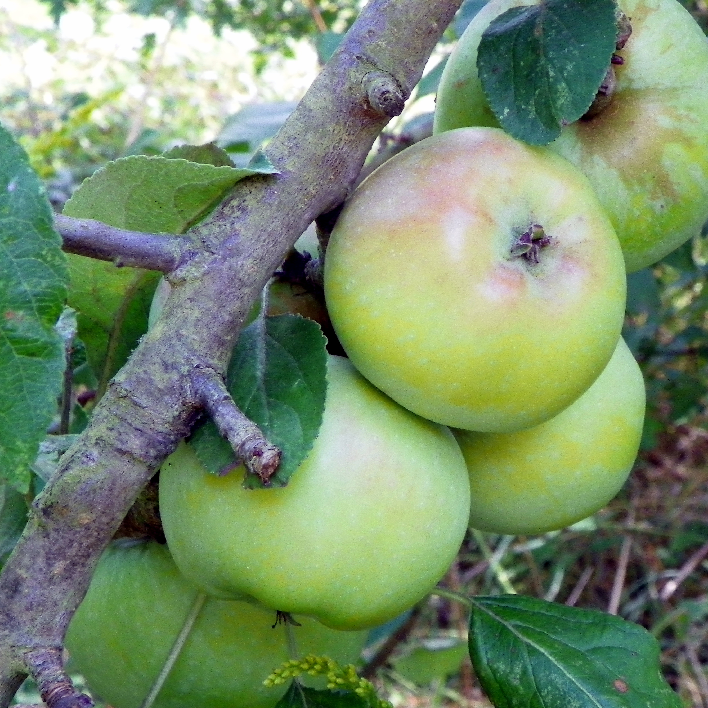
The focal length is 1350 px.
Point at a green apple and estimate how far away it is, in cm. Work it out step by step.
Location: (327, 515)
Edges: (171, 549), (468, 484)
Size in the image = √((468 − 171)² + (549 − 484)²) = 304 px
Real size ≈ 8.0 cm
Distance from the camera = focal length × real size / size in the image = 1350 × 8.0 / 304 = 35.5 cm
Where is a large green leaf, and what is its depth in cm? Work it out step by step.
Location: (143, 212)
Edges: (88, 362), (183, 146)
Size in the image = √((183 − 88)² + (362 − 146)²) = 236 px
Real size ≈ 6.3 cm
Distance from the camera = focal length × real size / size in the image = 1350 × 6.3 / 236 = 36.0 cm
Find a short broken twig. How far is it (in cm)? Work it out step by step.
Location: (235, 425)
Edges: (196, 369), (271, 474)
Size in the image = √((271 − 196)² + (474 − 369)²) = 129 px
Real size ≈ 3.0 cm
Distance from the camera = focal length × real size / size in the image = 1350 × 3.0 / 129 = 31.4 cm
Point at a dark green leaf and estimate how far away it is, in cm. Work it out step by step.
Location: (274, 392)
Edges: (246, 484), (300, 318)
Size in the image = √((300 − 246)² + (484 − 318)²) = 175 px
Real size ≈ 4.5 cm
Distance from the camera = focal length × real size / size in the image = 1350 × 4.5 / 175 = 34.7 cm
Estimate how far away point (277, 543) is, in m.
0.35
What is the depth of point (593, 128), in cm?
41.1
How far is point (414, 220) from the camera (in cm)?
35.6
